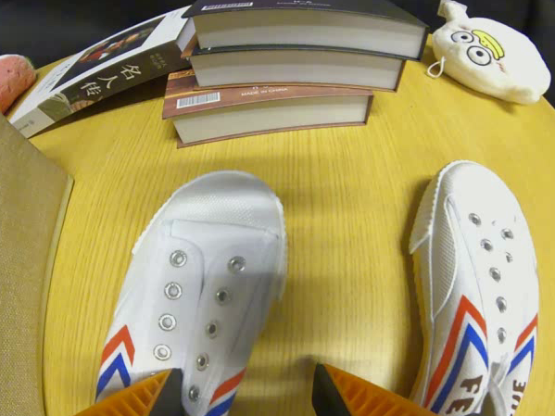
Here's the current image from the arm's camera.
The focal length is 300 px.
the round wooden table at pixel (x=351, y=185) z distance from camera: 22.4 cm.
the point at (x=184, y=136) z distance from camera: 24.7 cm.
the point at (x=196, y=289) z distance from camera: 14.6 cm.
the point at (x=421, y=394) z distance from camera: 11.2 cm.
